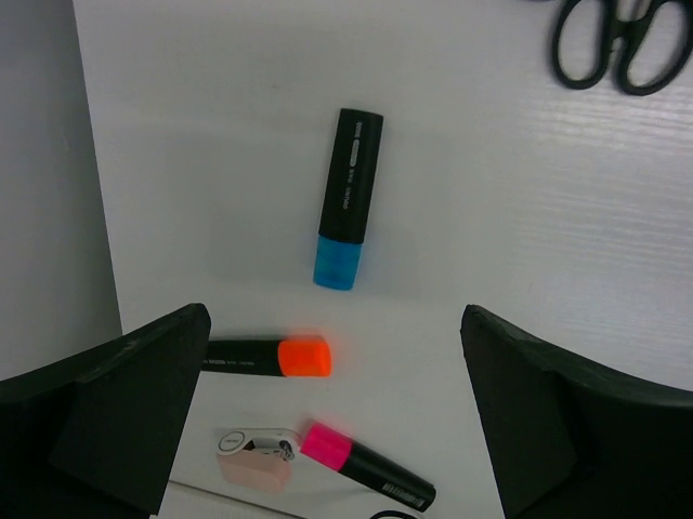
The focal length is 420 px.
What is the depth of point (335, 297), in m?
0.278
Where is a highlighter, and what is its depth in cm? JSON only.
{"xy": [360, 129], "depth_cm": 22.7}
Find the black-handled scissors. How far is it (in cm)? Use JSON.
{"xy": [631, 31], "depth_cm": 18.9}
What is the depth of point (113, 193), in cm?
29.0
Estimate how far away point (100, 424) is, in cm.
8.6
